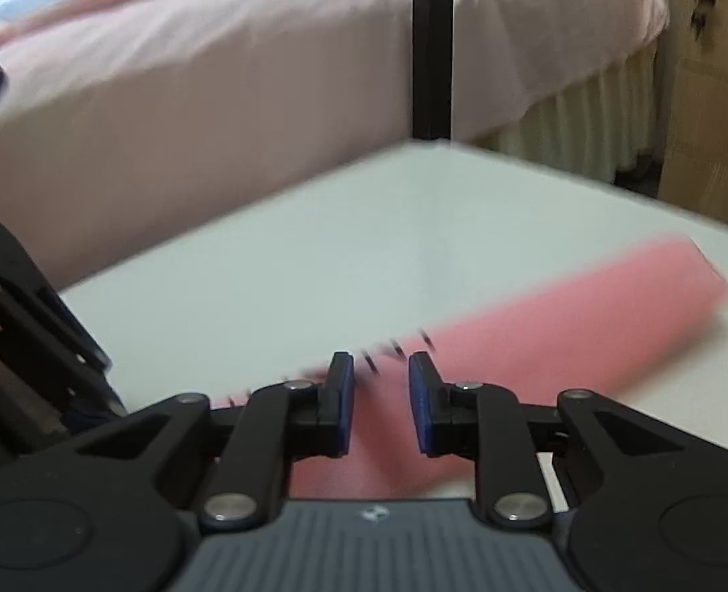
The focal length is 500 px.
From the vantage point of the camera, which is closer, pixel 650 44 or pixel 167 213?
pixel 167 213

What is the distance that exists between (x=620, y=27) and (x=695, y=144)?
0.241 m

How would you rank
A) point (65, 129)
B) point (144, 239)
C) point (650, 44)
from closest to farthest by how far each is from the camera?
point (65, 129) < point (144, 239) < point (650, 44)

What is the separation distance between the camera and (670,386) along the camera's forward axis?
0.619 feet

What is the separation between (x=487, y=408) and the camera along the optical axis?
9.4 cm

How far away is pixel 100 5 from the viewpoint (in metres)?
0.315

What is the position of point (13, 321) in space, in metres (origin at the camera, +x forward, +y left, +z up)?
(0.140, 0.120, -0.012)

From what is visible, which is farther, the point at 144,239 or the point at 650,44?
the point at 650,44

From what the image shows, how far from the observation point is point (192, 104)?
1.059 ft

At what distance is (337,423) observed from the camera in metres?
0.099

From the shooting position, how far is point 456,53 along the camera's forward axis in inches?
17.99

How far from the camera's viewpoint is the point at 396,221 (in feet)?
1.081

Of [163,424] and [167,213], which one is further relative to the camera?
[167,213]

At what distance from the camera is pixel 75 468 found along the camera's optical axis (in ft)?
0.198

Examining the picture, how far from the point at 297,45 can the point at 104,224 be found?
204 mm

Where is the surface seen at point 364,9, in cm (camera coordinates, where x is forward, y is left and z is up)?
(38.7, 0.1, 25.1)

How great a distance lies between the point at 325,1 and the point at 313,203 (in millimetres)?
182

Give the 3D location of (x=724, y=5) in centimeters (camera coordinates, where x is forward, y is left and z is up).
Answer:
(48.0, -52.4, 40.4)

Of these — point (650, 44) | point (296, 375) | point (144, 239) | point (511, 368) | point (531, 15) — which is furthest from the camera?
point (650, 44)

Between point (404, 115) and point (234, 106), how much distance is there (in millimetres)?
175

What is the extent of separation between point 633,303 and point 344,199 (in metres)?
0.229

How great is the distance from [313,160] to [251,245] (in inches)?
4.80

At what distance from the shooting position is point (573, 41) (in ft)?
1.965
